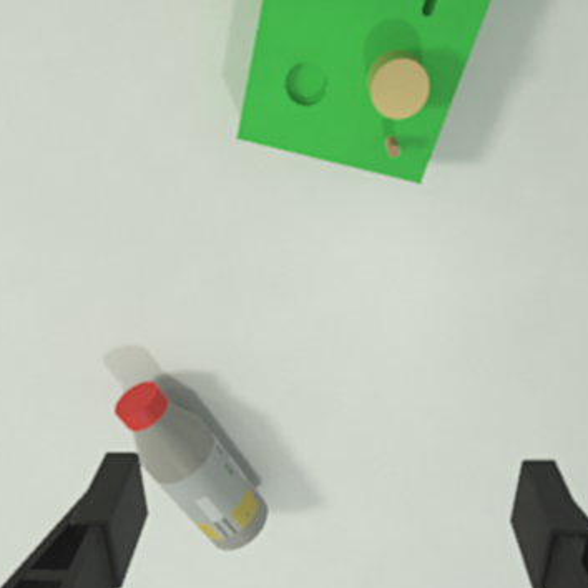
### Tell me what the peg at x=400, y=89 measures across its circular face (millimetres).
24 millimeters

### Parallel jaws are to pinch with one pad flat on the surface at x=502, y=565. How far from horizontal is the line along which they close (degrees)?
90 degrees

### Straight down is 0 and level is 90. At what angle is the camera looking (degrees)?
33 degrees

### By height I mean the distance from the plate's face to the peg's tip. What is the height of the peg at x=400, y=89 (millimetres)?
15 millimeters

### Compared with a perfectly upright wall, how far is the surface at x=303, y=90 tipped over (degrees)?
89 degrees

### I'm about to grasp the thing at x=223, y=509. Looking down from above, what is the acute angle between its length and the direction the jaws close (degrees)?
67 degrees

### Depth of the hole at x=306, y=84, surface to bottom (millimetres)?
4 millimeters

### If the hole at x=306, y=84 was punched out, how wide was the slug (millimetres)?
19 millimeters

